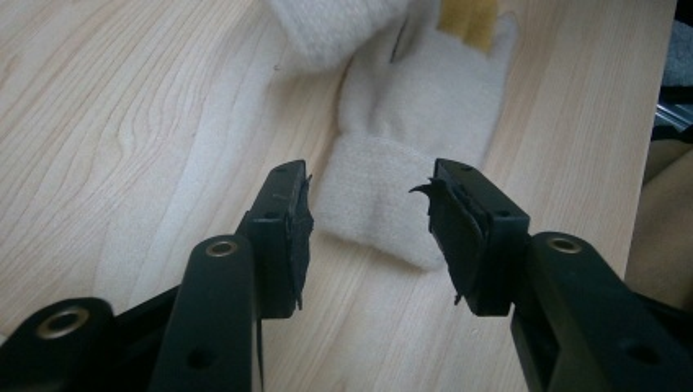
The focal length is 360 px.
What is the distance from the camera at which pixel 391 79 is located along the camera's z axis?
192 millimetres

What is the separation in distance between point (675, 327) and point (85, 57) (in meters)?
0.263

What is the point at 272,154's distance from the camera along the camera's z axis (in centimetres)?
19.4

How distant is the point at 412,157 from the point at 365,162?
0.078 feet

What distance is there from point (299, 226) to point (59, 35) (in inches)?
8.13

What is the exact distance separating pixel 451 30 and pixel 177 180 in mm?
180

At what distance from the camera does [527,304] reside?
0.076 meters

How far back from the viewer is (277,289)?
8.2 cm

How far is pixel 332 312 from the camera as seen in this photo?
17.4 centimetres

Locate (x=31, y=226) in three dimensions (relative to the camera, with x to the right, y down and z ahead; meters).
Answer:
(-0.148, 0.014, 0.166)

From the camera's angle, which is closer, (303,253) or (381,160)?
(303,253)

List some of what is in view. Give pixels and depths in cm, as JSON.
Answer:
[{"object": "cuff", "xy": [380, 206], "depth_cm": 16.7}]

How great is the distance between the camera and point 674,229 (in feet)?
0.734

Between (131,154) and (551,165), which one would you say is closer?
(131,154)

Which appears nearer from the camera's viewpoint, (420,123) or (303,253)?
(303,253)

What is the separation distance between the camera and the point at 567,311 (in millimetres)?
57

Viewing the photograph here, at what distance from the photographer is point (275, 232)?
0.079m

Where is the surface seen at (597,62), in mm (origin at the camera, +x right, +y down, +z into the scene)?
(178, -95, 250)
